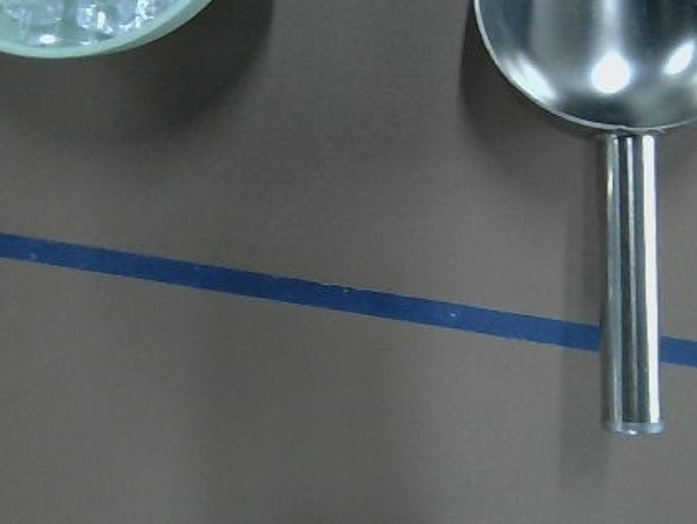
Prompt: Which is more close to camera, the surface at (634,24) or the surface at (467,425)?
Response: the surface at (634,24)

Prompt: Depth comparison between the surface at (504,19) and the surface at (325,337): which is farther?
Response: the surface at (325,337)

Prompt: What's the range from the camera to the surface at (629,360)? Roughly is fine.
Response: ~0.24 m

Prompt: dist the surface at (467,425) to the surface at (325,337)? Roughly is fine.
Response: ~0.07 m

Prompt: Find the real distance, not the image one, between the surface at (634,24) and the surface at (370,465). Roughly is fine.
Response: ~0.19 m

Prompt: How far from the camera would you say the surface at (370,465) is? Roughly is fine.
Response: ~0.31 m

Prompt: The surface at (462,186) — depth? Roughly is fine.
Response: ~0.29 m

